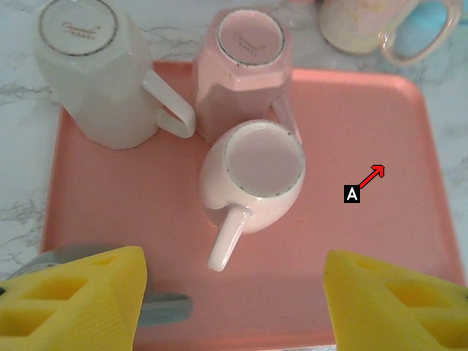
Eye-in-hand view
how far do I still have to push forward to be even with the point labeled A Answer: 20.1 cm in the pointing direction.
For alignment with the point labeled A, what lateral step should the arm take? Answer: About 15.3 cm to the right, I think.
